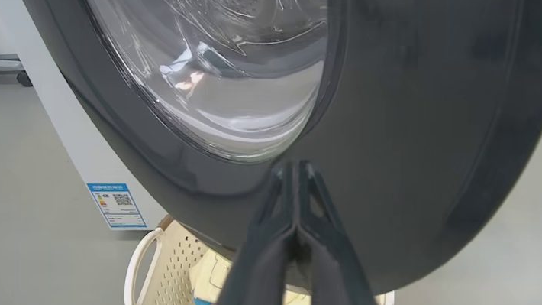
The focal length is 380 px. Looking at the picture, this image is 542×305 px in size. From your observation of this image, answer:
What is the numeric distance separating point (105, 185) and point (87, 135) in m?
0.10

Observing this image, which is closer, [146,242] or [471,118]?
[471,118]

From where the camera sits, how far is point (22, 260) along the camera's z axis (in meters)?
0.68

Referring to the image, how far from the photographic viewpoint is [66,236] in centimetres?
71.1

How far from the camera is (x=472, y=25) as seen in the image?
0.10m

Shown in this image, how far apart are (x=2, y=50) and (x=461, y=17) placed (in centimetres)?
147.3

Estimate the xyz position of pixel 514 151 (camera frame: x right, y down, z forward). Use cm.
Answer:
(7.8, 0.0, 11.6)

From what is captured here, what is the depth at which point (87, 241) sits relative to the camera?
0.70 meters

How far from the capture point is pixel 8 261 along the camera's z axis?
68.1 centimetres

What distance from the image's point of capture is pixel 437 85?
122 millimetres

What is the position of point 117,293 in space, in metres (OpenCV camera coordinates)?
(-0.235, 0.214, 0.610)

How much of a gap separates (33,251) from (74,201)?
0.12 metres

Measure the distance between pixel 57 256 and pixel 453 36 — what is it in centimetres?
73.7

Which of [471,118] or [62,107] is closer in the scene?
[471,118]

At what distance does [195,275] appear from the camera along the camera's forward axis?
1.706ft

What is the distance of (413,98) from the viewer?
0.13m

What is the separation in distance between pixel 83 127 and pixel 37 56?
10.6cm

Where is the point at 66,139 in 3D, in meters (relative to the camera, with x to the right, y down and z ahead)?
(-0.287, -0.019, 0.542)

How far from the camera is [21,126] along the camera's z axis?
3.372 feet
